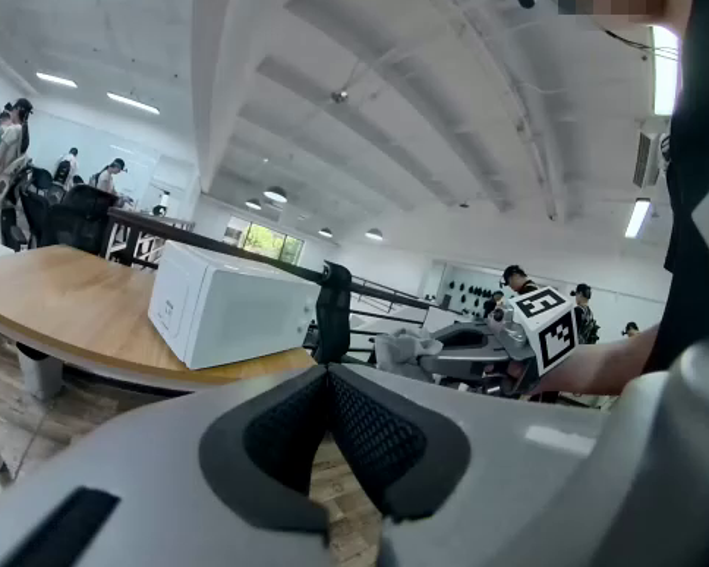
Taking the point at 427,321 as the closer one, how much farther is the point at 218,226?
8.8 feet
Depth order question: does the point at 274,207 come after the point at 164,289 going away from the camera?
Yes
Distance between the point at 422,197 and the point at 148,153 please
22.5 feet
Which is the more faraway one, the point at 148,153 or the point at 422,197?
The point at 422,197
